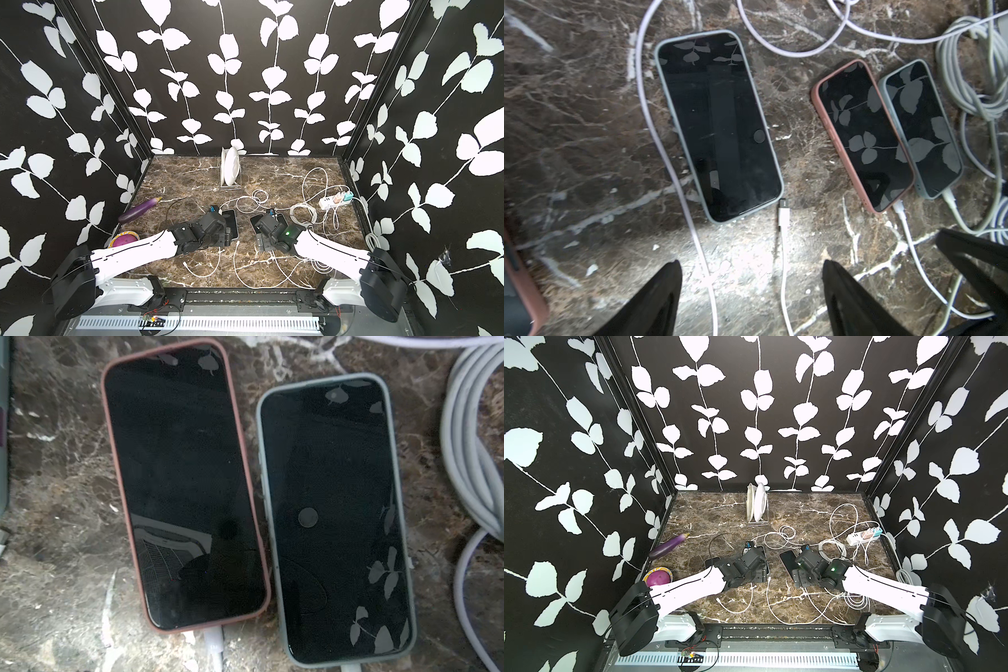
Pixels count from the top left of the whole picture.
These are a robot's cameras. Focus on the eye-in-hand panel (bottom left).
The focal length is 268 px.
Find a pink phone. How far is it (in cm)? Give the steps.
Location: (185, 484)
Edges: (121, 498), (250, 473)
Apparent span = sqrt((250 - 121)^2 + (498 - 473)^2) = 131 px
Physical span: about 7.4 cm
Distance from the camera = focal length * physical span / apparent span = 268 * 7.4 / 131 = 15.1 cm
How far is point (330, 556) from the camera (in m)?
0.150
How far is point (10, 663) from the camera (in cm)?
16.3
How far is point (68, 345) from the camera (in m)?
0.161
